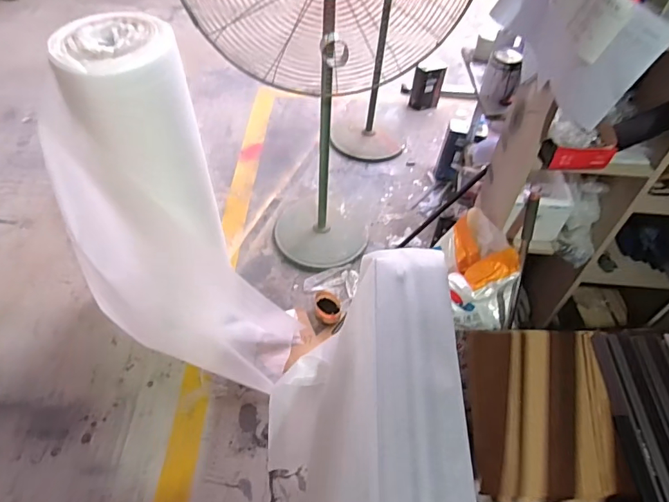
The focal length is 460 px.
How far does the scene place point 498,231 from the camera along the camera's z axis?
1310 millimetres

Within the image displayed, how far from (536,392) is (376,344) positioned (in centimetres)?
74.9

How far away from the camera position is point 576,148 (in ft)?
3.492

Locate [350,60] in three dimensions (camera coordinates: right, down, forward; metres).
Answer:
(0.050, -0.585, 1.426)

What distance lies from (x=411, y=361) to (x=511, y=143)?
777 millimetres

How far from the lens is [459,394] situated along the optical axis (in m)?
0.677

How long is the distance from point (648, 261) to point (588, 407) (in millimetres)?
539

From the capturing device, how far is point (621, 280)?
147.5 cm

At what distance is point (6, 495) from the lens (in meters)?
1.401

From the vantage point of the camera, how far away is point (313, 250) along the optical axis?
80.87 inches

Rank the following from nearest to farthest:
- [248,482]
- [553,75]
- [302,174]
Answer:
[553,75], [248,482], [302,174]

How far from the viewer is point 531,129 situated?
1112mm

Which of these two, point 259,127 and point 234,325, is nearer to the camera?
point 234,325

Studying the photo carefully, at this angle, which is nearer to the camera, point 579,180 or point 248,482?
point 579,180

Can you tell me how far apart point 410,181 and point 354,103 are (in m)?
0.692

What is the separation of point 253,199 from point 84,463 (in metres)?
1.296

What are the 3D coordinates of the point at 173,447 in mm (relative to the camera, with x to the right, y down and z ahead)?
(-528, 643, 1512)

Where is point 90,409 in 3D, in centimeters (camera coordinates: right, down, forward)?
(-84.3, 54.7, 159.1)

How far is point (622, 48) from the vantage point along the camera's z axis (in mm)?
827

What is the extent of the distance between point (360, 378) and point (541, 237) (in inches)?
33.41

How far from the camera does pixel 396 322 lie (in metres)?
0.742

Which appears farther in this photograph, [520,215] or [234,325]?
[234,325]

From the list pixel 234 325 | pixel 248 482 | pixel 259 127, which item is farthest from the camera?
pixel 259 127
